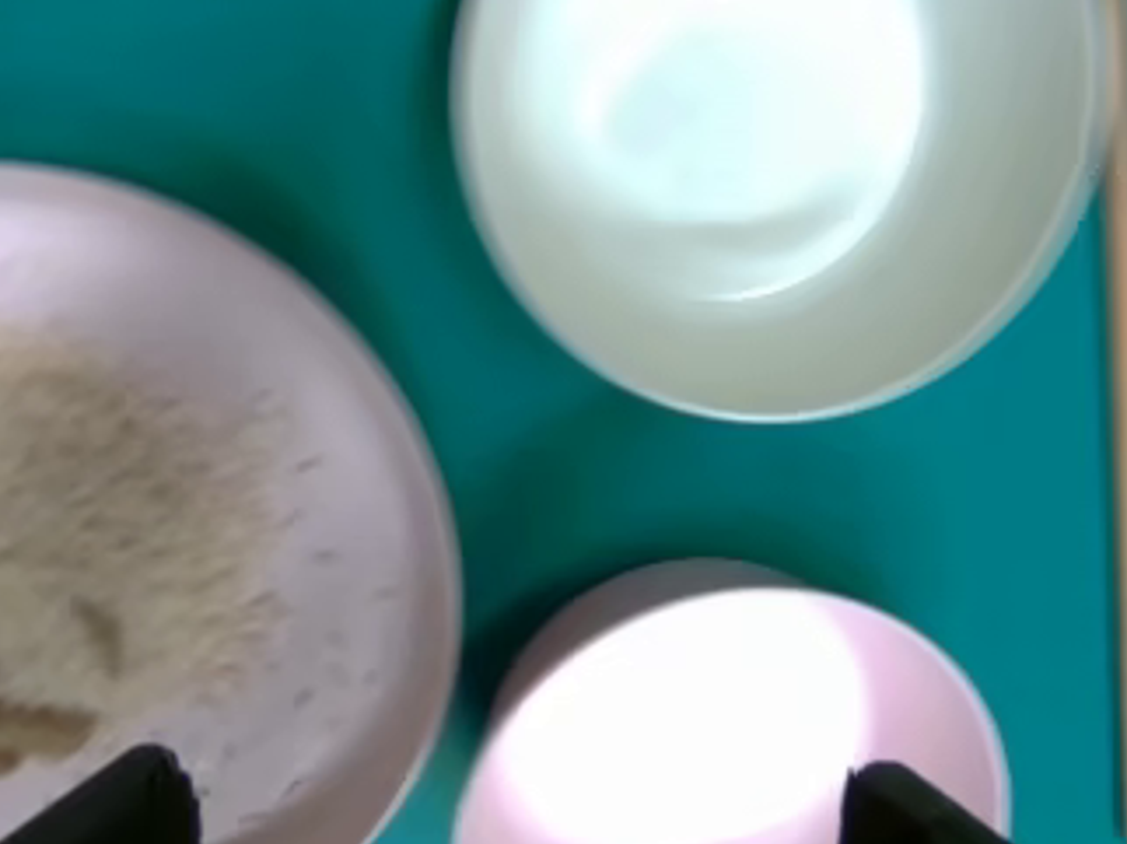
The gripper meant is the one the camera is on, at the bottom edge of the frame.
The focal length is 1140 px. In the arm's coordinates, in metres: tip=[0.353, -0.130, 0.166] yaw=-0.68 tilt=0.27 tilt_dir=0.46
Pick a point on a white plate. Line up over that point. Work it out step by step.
White plate: at (15, 243)
Spot straight below the gripper: (432, 402)
Offset right in the picture ≈ -0.085 m
Offset up in the picture ≈ 0.037 m
Picture right, in the arm's axes = (cos(yaw), sin(yaw)) = (cos(-0.68), sin(-0.68)) = (0.778, -0.629)
Picture up, in the arm's axes = (-sin(yaw), cos(yaw)) = (0.629, 0.778)
Move = offset right × picture right + offset up × picture up = -0.085 × (0.778, -0.629) + 0.037 × (0.629, 0.778) = (-0.043, 0.082) m
Target = tip + move = (0.353, -0.130) + (-0.043, 0.082) = (0.310, -0.048) m
Length of the move = √((-0.043)² + 0.082²) = 0.093 m
Lined up before moving (within 0.02 m)? 0.093 ≥ 0.02, so no
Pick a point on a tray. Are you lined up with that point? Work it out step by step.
Tray: at (148, 15)
Spot straight below the gripper: (432, 402)
Offset right in the picture ≈ -0.058 m
Offset up in the picture ≈ 0.083 m
Picture right, in the arm's axes = (cos(yaw), sin(yaw)) = (cos(-0.68), sin(-0.68)) = (0.778, -0.629)
Picture up, in the arm's axes = (-sin(yaw), cos(yaw)) = (0.629, 0.778)
Move = offset right × picture right + offset up × picture up = -0.058 × (0.778, -0.629) + 0.083 × (0.629, 0.778) = (0.007, 0.101) m
Target = tip + move = (0.353, -0.130) + (0.007, 0.101) = (0.360, -0.029) m
Length of the move = √(0.007² + 0.101²) = 0.101 m
Lined up (within 0.02 m)? 0.101 ≥ 0.02, so no
